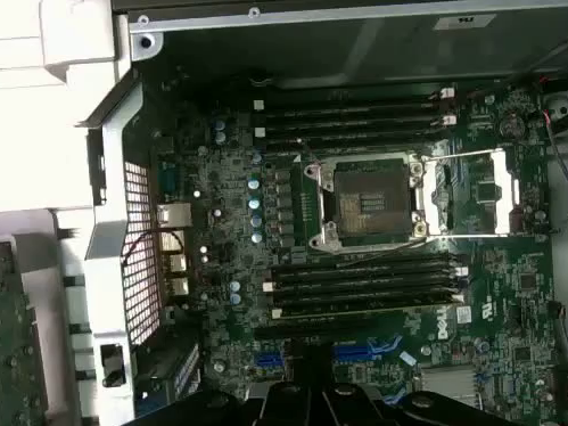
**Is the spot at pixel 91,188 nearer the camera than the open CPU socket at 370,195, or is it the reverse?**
spot at pixel 91,188

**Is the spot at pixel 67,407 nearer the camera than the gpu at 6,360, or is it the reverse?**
gpu at 6,360

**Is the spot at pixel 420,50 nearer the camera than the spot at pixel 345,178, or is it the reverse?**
spot at pixel 420,50

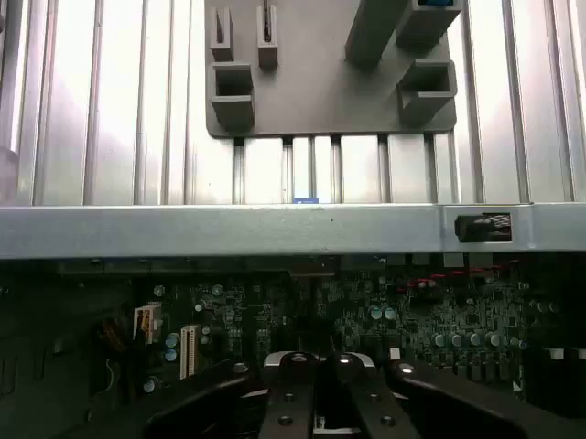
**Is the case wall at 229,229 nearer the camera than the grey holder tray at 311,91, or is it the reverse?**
case wall

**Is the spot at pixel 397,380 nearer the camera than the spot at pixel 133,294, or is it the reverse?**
spot at pixel 397,380

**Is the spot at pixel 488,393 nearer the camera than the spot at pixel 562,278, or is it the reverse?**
spot at pixel 488,393

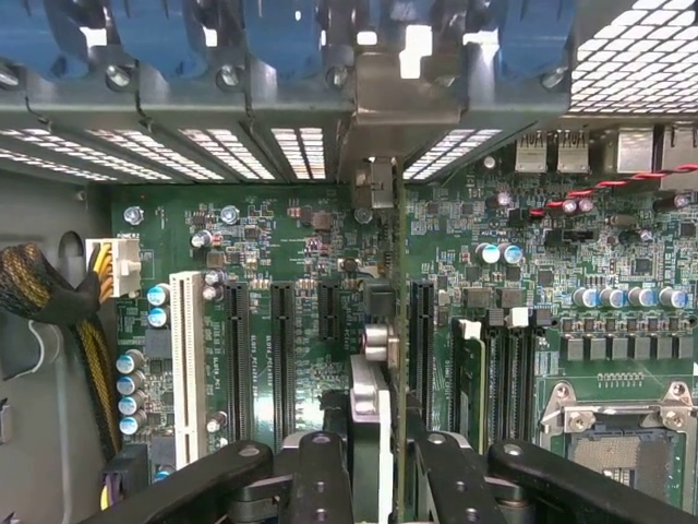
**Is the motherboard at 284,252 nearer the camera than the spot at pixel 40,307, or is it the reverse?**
spot at pixel 40,307

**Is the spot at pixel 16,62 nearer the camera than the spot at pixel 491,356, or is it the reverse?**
spot at pixel 16,62

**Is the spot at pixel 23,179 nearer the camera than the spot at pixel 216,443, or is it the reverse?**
spot at pixel 23,179

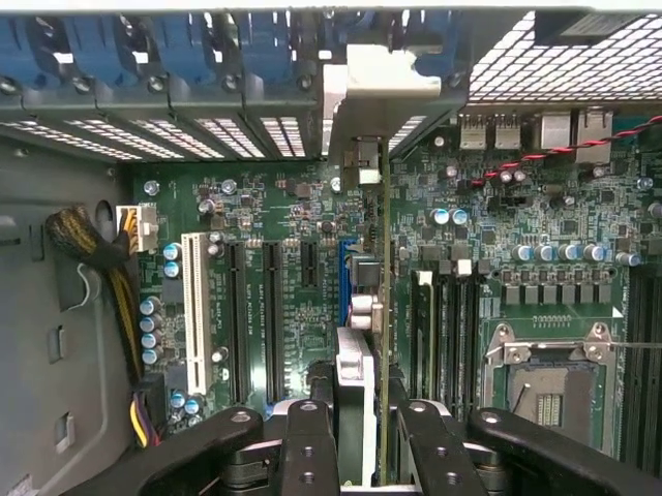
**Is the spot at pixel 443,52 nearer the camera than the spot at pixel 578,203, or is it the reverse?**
spot at pixel 443,52

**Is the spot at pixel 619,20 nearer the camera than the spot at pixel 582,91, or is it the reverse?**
spot at pixel 619,20

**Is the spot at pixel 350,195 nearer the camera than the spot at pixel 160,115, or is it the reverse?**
spot at pixel 160,115

